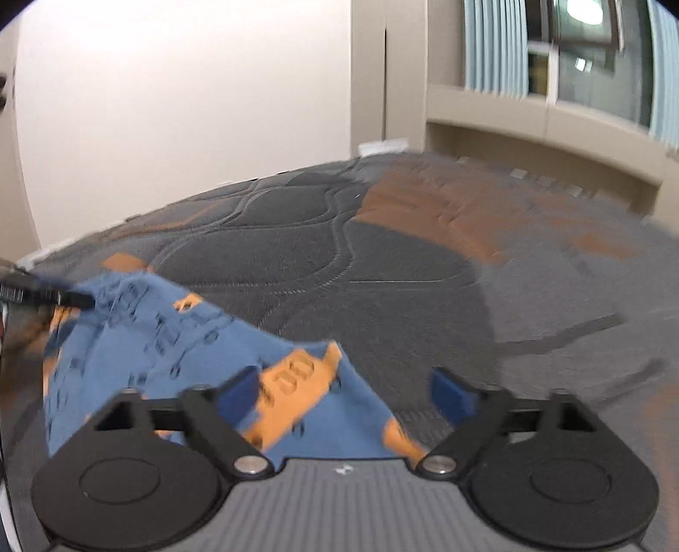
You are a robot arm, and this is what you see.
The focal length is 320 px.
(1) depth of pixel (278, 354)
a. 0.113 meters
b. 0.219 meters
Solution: b
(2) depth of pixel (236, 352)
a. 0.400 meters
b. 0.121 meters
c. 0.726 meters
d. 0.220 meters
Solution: d
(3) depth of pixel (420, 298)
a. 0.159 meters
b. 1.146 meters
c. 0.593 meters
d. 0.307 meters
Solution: d
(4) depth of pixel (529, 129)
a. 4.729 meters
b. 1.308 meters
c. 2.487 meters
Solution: b
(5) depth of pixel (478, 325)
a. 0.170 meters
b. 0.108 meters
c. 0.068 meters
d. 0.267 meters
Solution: d
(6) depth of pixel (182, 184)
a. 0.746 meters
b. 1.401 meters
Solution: b
